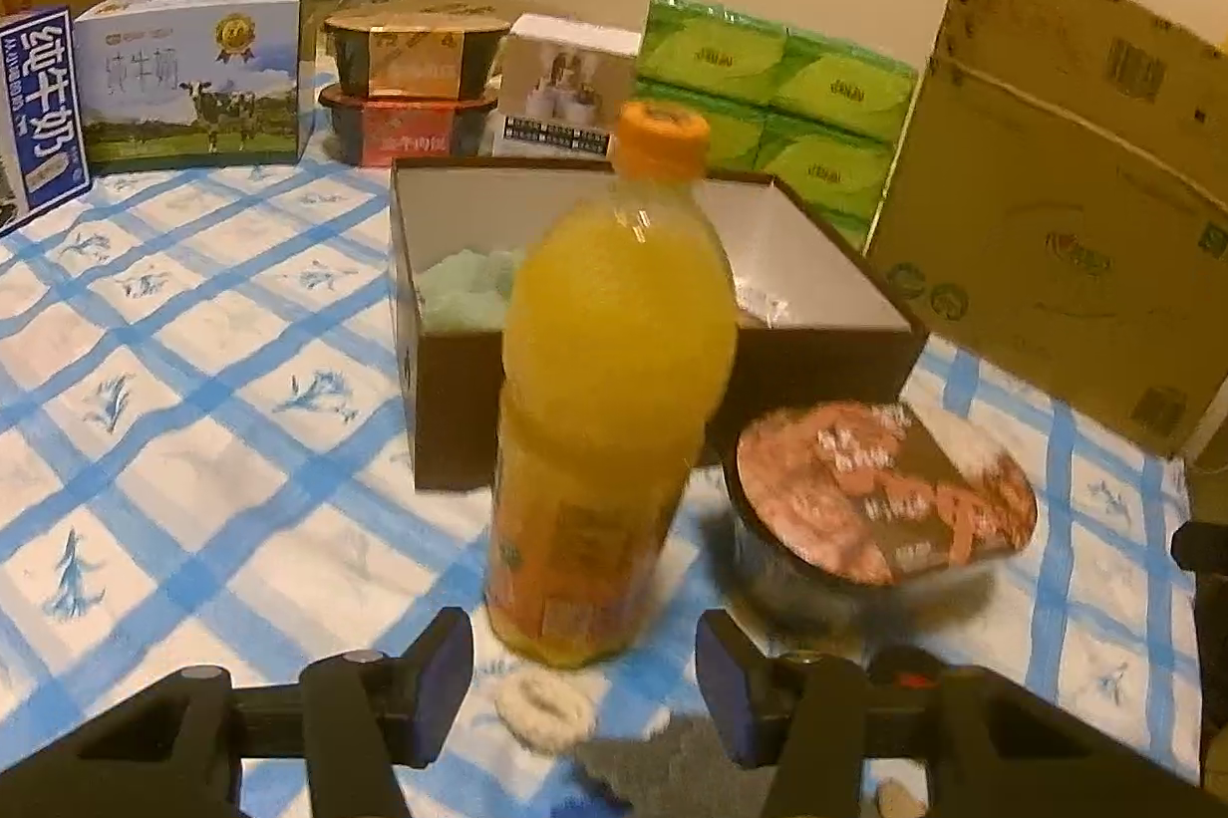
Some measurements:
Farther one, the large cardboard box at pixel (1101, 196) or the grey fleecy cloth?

The large cardboard box

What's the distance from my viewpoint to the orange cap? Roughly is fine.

22 cm

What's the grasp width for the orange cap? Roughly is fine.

3 cm

